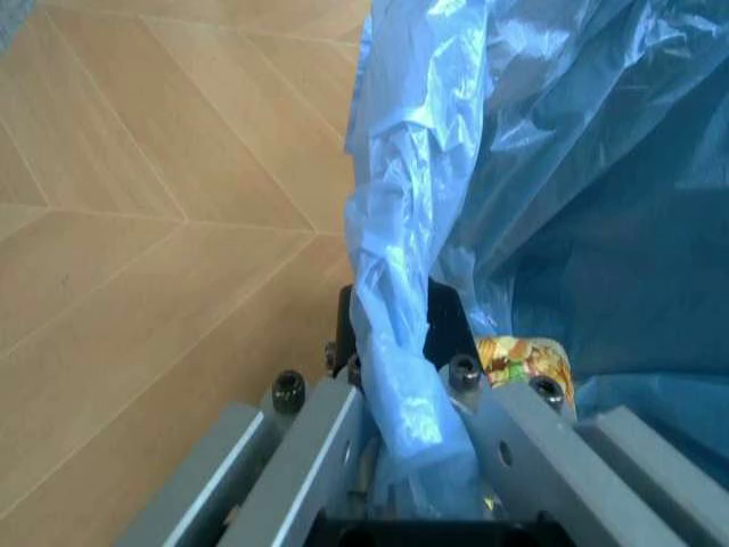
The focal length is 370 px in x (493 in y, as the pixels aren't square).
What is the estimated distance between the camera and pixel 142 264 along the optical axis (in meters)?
0.529

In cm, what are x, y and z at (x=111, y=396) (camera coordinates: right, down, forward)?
(-30.3, 11.0, 45.0)

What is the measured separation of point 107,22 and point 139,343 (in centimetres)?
56.8

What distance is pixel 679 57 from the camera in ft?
0.526

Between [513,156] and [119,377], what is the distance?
0.486m

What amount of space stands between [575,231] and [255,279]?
16.68 inches

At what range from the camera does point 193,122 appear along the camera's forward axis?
65.5 cm

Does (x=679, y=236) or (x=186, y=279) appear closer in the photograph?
(x=679, y=236)

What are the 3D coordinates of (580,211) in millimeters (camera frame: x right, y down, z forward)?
(132, -29, 218)

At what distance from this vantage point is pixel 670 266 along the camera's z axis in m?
0.197

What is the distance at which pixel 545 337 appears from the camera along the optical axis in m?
0.232

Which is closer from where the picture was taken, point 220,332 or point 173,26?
point 220,332

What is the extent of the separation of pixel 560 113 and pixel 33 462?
562 mm

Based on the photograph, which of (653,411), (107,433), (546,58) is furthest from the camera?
(107,433)

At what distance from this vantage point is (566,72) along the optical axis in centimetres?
17.6

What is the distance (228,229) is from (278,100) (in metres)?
0.242

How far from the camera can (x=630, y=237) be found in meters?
0.206

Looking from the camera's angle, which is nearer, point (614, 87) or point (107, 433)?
point (614, 87)

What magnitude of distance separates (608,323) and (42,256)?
668mm

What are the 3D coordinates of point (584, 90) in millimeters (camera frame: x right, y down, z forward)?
(111, -68, 179)

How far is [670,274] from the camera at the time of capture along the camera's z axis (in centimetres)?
19.8

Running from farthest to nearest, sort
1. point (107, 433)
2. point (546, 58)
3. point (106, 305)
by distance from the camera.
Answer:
1. point (106, 305)
2. point (107, 433)
3. point (546, 58)

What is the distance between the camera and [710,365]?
0.621 ft
